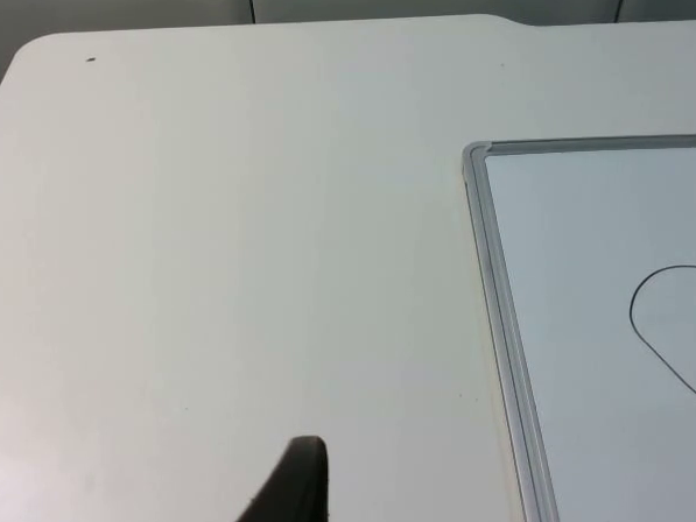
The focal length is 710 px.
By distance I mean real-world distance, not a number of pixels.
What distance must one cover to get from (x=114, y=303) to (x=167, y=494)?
15.5 cm

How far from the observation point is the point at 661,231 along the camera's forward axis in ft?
1.72

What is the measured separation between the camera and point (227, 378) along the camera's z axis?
18.01 inches

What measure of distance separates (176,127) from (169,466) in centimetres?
33.2

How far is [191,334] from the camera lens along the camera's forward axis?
48.2 centimetres

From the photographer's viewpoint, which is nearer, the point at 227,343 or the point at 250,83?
the point at 227,343

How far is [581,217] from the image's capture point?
21.23 inches

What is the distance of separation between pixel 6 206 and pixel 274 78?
0.27 metres

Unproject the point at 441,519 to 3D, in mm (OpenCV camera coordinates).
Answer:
(51, 141, 388)

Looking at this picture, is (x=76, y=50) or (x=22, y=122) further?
(x=76, y=50)

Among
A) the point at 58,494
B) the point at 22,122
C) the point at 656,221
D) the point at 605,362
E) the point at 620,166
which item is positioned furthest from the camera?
the point at 22,122

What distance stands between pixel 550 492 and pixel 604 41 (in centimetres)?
49.1

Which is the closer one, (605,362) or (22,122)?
(605,362)

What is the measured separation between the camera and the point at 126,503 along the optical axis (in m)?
0.40

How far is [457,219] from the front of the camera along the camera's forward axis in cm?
54.9

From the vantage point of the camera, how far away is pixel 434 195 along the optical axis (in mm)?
569

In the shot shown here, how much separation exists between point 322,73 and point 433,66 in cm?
10.7

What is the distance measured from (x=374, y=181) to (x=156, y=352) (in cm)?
22.4

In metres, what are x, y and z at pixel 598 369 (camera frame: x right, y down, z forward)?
(0.157, 0.068, 0.446)

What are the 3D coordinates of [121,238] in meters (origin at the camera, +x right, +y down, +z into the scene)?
(-0.171, -0.017, 0.548)

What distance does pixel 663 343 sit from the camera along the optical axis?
0.46 metres

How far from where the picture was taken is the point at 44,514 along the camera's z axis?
0.40 m

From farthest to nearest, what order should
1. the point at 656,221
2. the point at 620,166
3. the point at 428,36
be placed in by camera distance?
the point at 428,36 → the point at 620,166 → the point at 656,221
